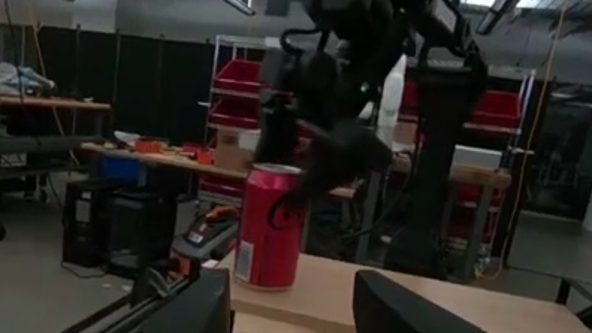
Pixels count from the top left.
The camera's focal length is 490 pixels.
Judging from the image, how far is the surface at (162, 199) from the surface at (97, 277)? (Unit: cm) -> Looks like 63.1 centimetres.
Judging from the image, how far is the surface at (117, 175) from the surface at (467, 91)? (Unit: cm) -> Looks like 309.9 centimetres.
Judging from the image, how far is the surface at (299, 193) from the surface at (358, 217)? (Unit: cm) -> Looks like 260.2 centimetres.
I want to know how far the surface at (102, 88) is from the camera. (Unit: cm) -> About 476.6 centimetres.
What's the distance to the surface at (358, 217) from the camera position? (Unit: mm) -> The depth is 3022 millimetres.
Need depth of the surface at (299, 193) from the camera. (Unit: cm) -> I'd say 46.3 centimetres.
